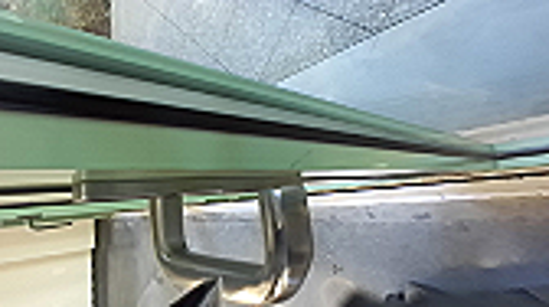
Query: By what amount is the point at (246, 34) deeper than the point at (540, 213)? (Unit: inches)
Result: 14.2 inches
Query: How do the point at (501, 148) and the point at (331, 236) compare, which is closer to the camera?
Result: the point at (501, 148)
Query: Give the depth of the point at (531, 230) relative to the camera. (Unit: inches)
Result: 33.7 inches
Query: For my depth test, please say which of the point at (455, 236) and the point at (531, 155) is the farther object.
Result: the point at (455, 236)
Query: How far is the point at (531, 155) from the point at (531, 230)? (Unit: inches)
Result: 11.7 inches
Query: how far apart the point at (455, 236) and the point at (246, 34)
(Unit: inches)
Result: 42.5 inches
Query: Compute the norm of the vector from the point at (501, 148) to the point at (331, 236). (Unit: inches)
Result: 31.7 inches
